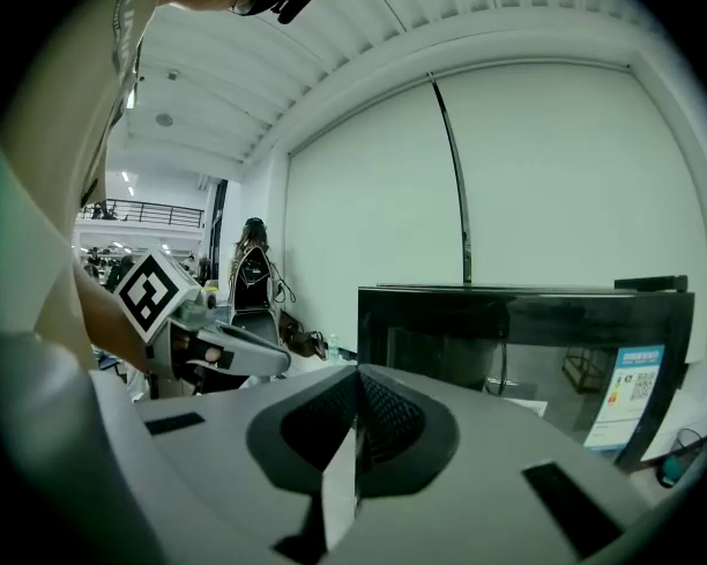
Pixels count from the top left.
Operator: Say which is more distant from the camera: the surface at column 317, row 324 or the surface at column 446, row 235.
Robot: surface at column 317, row 324
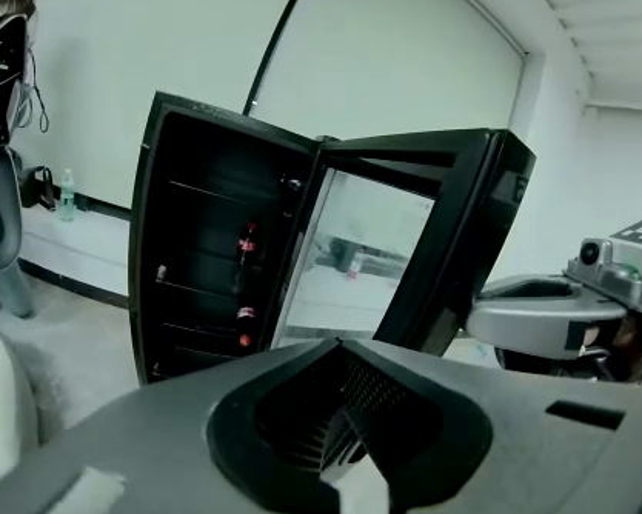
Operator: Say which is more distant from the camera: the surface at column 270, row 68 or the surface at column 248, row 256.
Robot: surface at column 270, row 68
